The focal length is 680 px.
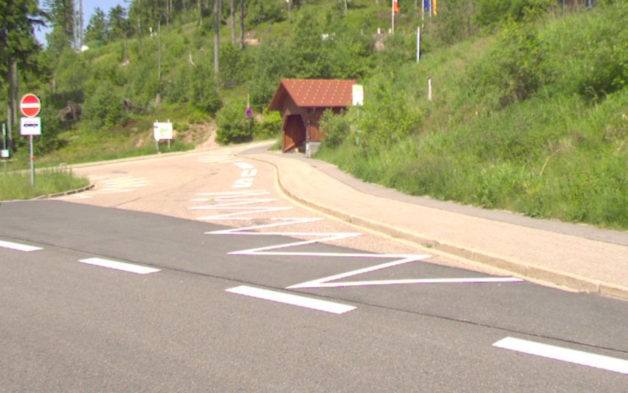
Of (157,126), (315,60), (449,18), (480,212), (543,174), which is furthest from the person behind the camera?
(315,60)

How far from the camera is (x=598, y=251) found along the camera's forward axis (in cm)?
796

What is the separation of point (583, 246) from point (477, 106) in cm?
1319

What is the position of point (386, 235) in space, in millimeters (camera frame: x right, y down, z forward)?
(1125, 565, 10598)

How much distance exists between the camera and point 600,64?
17.7m

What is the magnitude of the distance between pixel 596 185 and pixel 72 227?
9182 mm

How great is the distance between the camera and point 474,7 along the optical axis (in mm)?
46315

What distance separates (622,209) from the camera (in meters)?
9.61

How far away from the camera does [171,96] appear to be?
6086cm

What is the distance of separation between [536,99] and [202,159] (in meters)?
30.0

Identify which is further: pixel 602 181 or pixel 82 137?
pixel 82 137

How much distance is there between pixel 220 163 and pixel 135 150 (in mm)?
16156

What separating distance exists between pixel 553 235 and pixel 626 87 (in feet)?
24.6

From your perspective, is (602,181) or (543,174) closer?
(602,181)

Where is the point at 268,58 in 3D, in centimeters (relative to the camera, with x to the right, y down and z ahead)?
(-392, -1162, 5848)

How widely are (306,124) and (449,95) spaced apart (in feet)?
46.4

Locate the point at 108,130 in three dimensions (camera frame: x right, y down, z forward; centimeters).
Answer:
(-1646, -515, 5492)

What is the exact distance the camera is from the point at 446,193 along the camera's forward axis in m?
14.0

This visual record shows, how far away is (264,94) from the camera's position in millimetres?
58009

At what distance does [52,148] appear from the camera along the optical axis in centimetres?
5181

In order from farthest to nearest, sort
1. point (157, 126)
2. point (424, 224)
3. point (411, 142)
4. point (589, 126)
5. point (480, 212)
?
point (157, 126)
point (411, 142)
point (589, 126)
point (480, 212)
point (424, 224)

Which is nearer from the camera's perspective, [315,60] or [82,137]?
[82,137]

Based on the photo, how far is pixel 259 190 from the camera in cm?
2055
